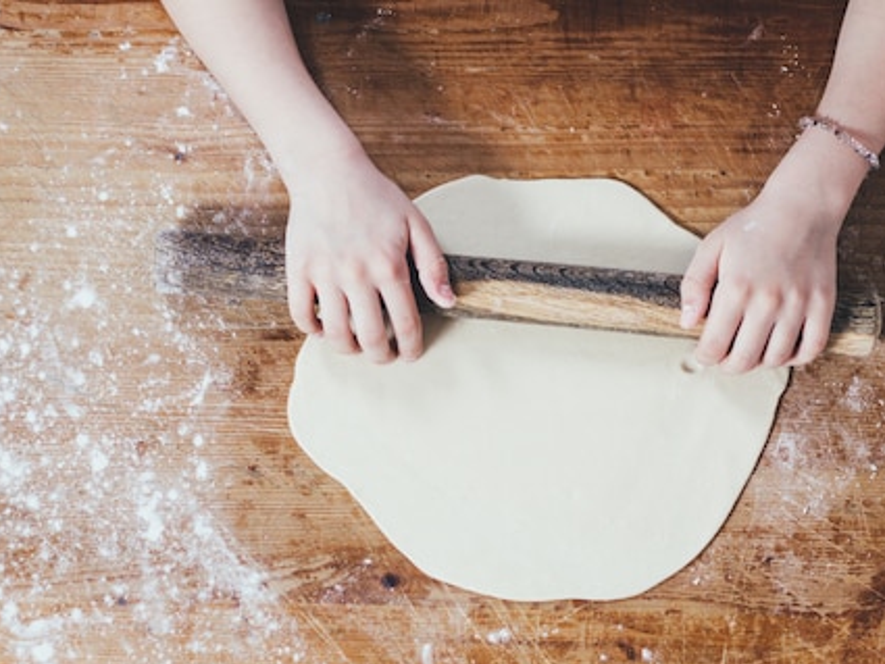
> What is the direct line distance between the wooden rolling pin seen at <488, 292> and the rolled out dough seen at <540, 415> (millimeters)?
I get 86 mm.
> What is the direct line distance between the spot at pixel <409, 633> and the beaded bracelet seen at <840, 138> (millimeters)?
I get 350 mm.
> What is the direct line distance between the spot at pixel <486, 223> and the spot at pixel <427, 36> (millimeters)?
I get 114 mm.
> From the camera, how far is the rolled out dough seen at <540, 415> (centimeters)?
Maybe 84.2 cm.
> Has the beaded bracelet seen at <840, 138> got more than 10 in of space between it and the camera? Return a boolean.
True
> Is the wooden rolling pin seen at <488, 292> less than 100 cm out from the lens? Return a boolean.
True
